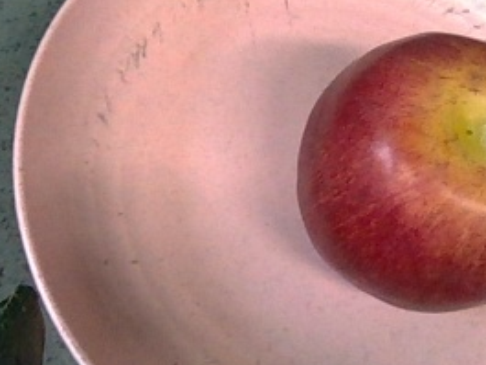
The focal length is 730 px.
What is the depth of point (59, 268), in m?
0.199
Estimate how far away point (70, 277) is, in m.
0.202
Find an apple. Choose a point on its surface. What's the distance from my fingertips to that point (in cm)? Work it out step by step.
Where the fingertips would meet: pixel (327, 319), depth ≈ 10.2 cm
Apple: pixel (441, 162), depth ≈ 18.3 cm
Forward = object depth - fingertip depth = 18.3 - 10.2 = 8.1 cm
Right of the fingertips ≈ 3.6 cm
Down from the fingertips ≈ -2.2 cm
Total distance = √(forward² + right² + down²) = √(8.1² + 3.6² + (-2.2)²) = 9.1 cm
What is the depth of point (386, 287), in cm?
20.0
